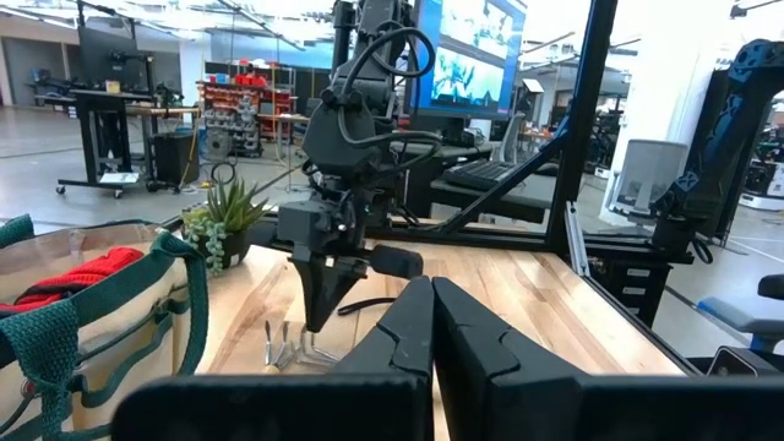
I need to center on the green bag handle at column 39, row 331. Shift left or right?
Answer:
Left.
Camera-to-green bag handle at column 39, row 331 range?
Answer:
About 6.3 inches.
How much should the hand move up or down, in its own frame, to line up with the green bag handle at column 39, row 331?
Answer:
Down 1.6 inches.
